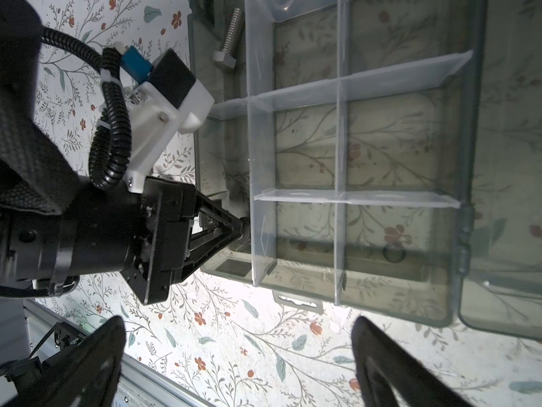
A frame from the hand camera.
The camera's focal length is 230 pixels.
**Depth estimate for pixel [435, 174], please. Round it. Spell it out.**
nineteen centimetres

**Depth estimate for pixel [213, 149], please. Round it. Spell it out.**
twenty-four centimetres

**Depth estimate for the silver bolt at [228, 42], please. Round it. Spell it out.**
twenty-two centimetres

